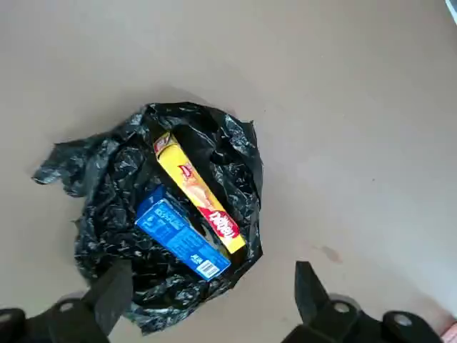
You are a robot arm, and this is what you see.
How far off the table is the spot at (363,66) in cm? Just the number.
0.0
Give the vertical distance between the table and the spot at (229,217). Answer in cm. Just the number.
9.3
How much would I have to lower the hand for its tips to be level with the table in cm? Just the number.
31.8
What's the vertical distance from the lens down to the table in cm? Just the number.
44.1
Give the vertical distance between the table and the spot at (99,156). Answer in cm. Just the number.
2.6
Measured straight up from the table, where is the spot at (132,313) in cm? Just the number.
8.3
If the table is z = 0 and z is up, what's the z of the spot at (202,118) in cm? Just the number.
5.6
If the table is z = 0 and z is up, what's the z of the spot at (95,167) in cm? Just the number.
2.5
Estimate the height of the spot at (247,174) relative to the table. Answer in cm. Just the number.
7.1
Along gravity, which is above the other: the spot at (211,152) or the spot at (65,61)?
spot at (211,152)
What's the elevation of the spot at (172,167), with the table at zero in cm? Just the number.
9.3
